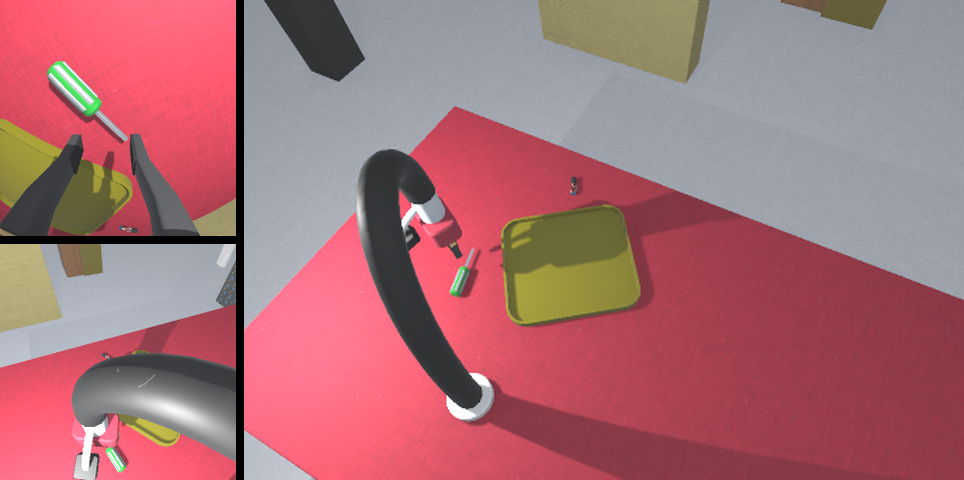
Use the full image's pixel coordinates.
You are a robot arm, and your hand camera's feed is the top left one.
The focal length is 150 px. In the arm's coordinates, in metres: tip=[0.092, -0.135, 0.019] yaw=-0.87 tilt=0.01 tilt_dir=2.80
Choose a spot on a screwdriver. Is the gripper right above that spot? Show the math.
Screwdriver: pixel (79, 93)
Spot straight below the gripper: (110, 107)
Gap right in the image ~ -0.029 m
Gap up in the image ~ 0.025 m
Image right, in the arm's axes = (cos(yaw), sin(yaw)) = (cos(-0.87), sin(-0.87)) = (0.645, -0.764)
Image up, in the arm's axes = (-sin(yaw), cos(yaw)) = (0.764, 0.645)
Move = gap right * image right + gap up * image up = -0.029 * (0.645, -0.764) + 0.025 * (0.764, 0.645) = (0.000, 0.038) m
Goal = tip + move = (0.092, -0.135) + (0.000, 0.038) = (0.092, -0.097) m
Length of the move = sqrt(0.000**2 + 0.038**2) = 0.038 m
Lined up (within 0.02 m)? 0.038 >= 0.02, so no
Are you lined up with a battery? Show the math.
Battery: pixel (128, 229)
Spot straight below the gripper: (110, 107)
Gap right in the image ~ 0.028 m
Gap up in the image ~ -0.326 m
Image right, in the arm's axes = (cos(yaw), sin(yaw)) = (cos(-0.87), sin(-0.87)) = (0.645, -0.764)
Image up, in the arm's axes = (-sin(yaw), cos(yaw)) = (0.764, 0.645)
Move = gap right * image right + gap up * image up = 0.028 * (0.645, -0.764) + (-0.326) * (0.764, 0.645) = (-0.231, -0.232) m
Goal = tip + move = (0.092, -0.135) + (-0.231, -0.232) = (-0.139, -0.367) m
Length of the move = sqrt((-0.231)**2 + (-0.232)**2) = 0.327 m
Lined up (within 0.02 m)? 0.327 >= 0.02, so no
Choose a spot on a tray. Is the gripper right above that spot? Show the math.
Tray: pixel (28, 163)
Spot straight below the gripper: (110, 107)
Gap right in the image ~ -0.147 m
Gap up in the image ~ -0.102 m
Image right, in the arm's axes = (cos(yaw), sin(yaw)) = (cos(-0.87), sin(-0.87)) = (0.645, -0.764)
Image up, in the arm's axes = (-sin(yaw), cos(yaw)) = (0.764, 0.645)
Move = gap right * image right + gap up * image up = -0.147 * (0.645, -0.764) + (-0.102) * (0.764, 0.645) = (-0.173, 0.047) m
Goal = tip + move = (0.092, -0.135) + (-0.173, 0.047) = (-0.081, -0.088) m
Length of the move = sqrt((-0.173)**2 + 0.047**2) = 0.179 m
Lined up (within 0.02 m)? 0.179 >= 0.02, so no
